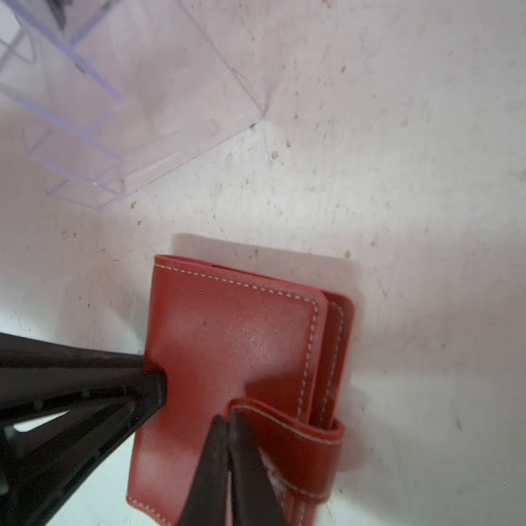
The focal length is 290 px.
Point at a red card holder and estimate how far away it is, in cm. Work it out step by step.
Pixel: (246, 342)
Edge pixels: (167, 390), (333, 410)
Apparent size = √((333 − 167)² + (410 − 390)²) = 167 px
True size ≈ 6.4 cm
Depth = focal length × true size / apparent size = 290 × 6.4 / 167 = 11.1 cm
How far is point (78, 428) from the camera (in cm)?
12.0
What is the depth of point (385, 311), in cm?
9.7
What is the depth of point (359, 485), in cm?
10.3
